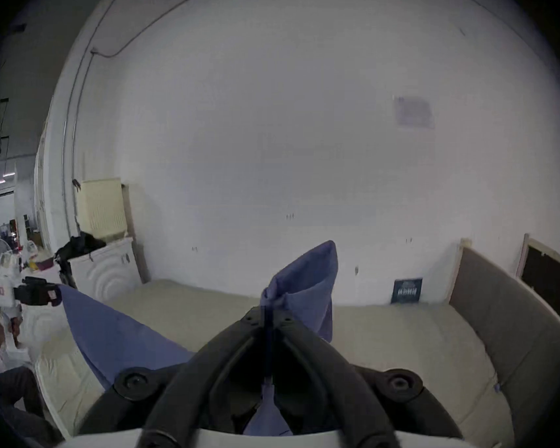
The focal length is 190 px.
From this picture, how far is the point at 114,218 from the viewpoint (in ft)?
3.590

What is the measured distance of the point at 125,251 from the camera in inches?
43.16

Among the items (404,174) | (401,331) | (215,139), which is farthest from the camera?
(215,139)

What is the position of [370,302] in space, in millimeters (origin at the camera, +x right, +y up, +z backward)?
(515, -441, -914)

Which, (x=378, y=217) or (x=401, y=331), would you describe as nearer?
(x=401, y=331)

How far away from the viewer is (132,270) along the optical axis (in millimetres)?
1145

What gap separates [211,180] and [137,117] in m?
0.997

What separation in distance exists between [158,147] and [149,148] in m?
0.112

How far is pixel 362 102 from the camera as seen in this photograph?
72.8 centimetres

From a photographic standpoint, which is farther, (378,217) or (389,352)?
(378,217)

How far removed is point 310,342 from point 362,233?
0.887 metres

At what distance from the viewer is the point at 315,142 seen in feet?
2.729

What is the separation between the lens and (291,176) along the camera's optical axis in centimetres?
89.5

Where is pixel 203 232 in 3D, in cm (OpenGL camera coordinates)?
(-47.6, -5.3, -109.1)

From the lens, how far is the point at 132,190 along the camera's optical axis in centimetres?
121.0

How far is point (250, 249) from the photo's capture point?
1.029 metres

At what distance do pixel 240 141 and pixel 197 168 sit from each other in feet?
1.055

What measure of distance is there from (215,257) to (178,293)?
369 mm

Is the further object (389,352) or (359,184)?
(359,184)

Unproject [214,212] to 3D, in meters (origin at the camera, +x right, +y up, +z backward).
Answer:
(-0.382, 0.069, -1.042)

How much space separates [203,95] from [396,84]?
43.02 inches

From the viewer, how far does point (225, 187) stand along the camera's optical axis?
99.1 cm

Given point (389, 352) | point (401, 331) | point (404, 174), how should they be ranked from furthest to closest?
point (404, 174)
point (401, 331)
point (389, 352)
